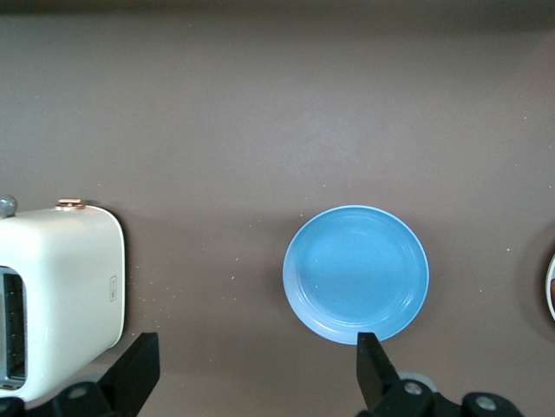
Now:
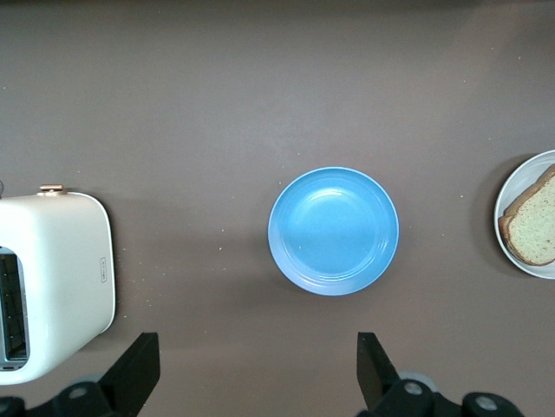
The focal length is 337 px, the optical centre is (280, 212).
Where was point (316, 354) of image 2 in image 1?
[324, 401]
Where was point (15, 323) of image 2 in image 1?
[18, 340]
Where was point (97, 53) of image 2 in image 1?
[126, 66]
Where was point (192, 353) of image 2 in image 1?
[195, 380]
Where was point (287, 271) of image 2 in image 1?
[300, 311]
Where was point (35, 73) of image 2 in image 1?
[66, 84]
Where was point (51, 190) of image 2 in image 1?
[69, 204]
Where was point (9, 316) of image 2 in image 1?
[13, 334]
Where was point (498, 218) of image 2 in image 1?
[551, 279]
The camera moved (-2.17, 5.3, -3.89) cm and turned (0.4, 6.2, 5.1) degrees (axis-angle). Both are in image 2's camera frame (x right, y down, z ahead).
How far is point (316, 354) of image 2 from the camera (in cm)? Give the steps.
Match in image 1: (324, 401)
Lens distortion: small
Corrected for the turn = (324, 401) rotated by (-0.4, -6.2, -5.1) degrees = (304, 399)
Parallax in y = 399 - 354 = 45 px
Pixels from centre = 399 - 212 = 187 px
Depth = (focal length × move down - pixels from centre × move ahead) / parallax = (337 × 5.3 - 187 × (-3.89)) / 45 = (1786.1 - (-727.43)) / 45 = 2513.53 / 45 = 55.9 cm
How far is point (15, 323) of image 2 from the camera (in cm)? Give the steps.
Match in image 1: (18, 340)
Lens distortion: small
Corrected for the turn = (18, 340) rotated by (-0.4, -6.2, -5.1) degrees = (-33, 382)
Parallax in y = 382 - 323 = 59 px
Pixels from centre = 382 - 212 = 170 px
Depth = (focal length × move down - pixels from centre × move ahead) / parallax = (337 × 5.3 - 170 × (-3.89)) / 59 = (1786.1 - (-661.3)) / 59 = 2447.4 / 59 = 41.5 cm
